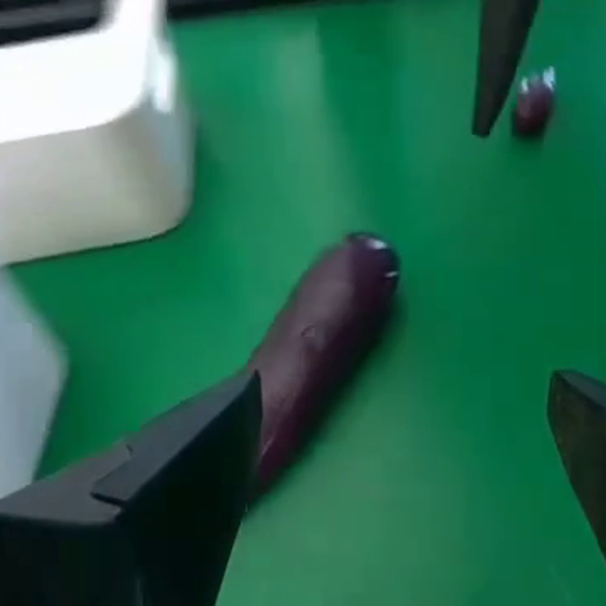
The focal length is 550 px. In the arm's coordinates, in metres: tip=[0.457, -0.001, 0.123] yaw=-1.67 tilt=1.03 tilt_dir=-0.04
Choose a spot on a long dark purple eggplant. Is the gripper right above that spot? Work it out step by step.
Long dark purple eggplant: at (320, 337)
Spot straight below the gripper: (417, 566)
Error right in the picture ≈ -0.034 m
Error up in the picture ≈ 0.076 m
Picture right, in the arm's axes = (cos(yaw), sin(yaw)) = (cos(-1.67), sin(-1.67)) = (-0.099, -0.995)
Picture up, in the arm's axes = (-sin(yaw), cos(yaw)) = (0.995, -0.099)
Move = error right · picture right + error up · picture up = -0.034 · (-0.099, -0.995) + 0.076 · (0.995, -0.099) = (0.079, 0.026) m
Target = tip + move = (0.457, -0.001) + (0.079, 0.026) = (0.536, 0.025) m
Length of the move = √(0.079² + 0.026²) = 0.083 m
Lined up (within 0.02 m)? 0.083 ≥ 0.02, so no
